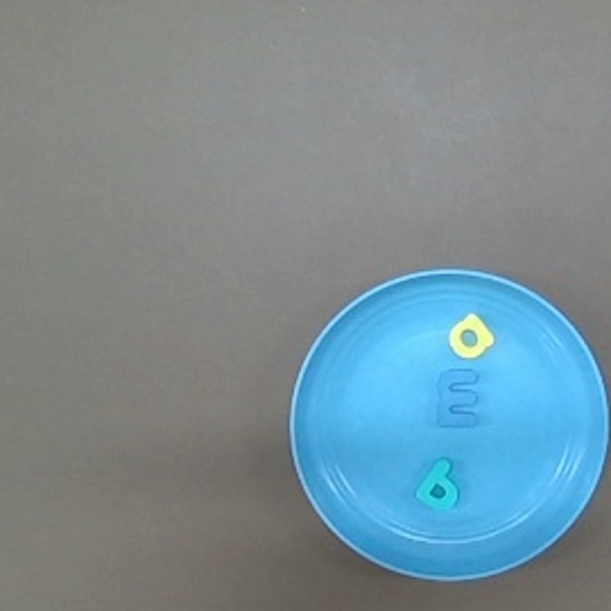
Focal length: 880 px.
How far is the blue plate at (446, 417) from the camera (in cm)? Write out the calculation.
Actual size ≈ 19.6 cm
Edge pixels: (338, 535), (559, 314)
Apparent size = sqrt((559 - 338)^2 + (535 - 314)^2) = 313 px
Depth = focal length * actual size / apparent size = 880 * 19.6 / 313 = 55.1 cm
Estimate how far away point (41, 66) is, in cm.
53.0
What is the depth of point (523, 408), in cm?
56.2
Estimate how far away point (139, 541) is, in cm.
57.7
